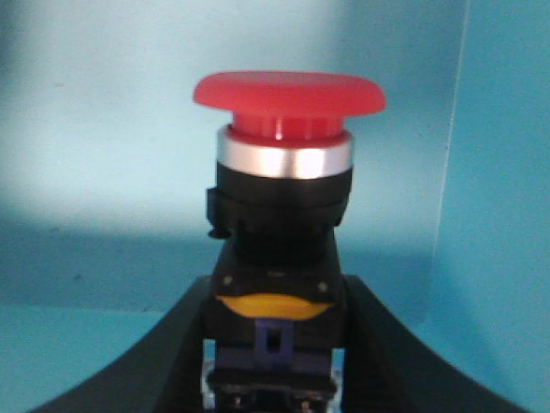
Q1. What's the spatial distance between the red mushroom-capped push-button seen at (288, 101) and point (443, 163) (centimeters)?
A1. 17 cm

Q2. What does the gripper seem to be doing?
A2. It seems to be holding or grasping an electrical push-button between its black fingers.

Q3. Pick the farther one: point (443, 163) or point (232, 270).
A3. point (443, 163)

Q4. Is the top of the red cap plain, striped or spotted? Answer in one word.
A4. Plain

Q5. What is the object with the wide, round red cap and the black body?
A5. A mushroom-head push-button

